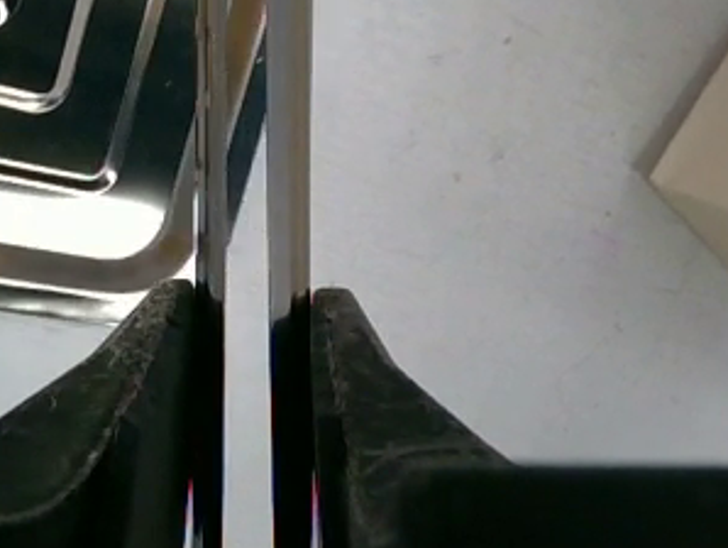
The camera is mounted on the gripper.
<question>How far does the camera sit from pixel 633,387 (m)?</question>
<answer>0.459 metres</answer>
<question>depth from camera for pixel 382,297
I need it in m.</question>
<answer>0.377 metres</answer>
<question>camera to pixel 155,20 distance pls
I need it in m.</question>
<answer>0.299 metres</answer>
